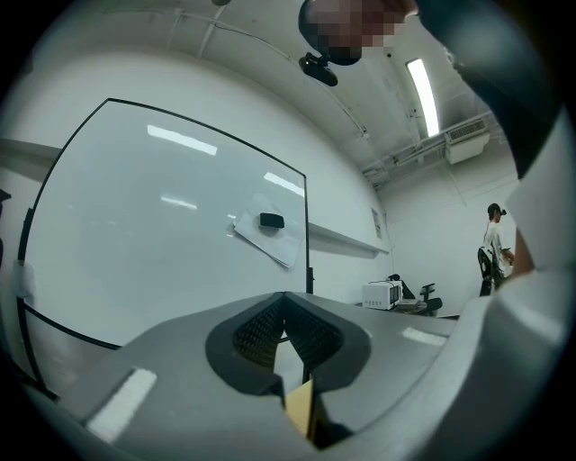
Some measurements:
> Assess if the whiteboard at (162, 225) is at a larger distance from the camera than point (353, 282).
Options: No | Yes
No
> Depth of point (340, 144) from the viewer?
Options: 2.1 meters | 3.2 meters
2.1 meters
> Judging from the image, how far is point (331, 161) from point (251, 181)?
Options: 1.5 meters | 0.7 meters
1.5 meters
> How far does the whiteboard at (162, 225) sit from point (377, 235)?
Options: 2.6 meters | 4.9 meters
2.6 meters
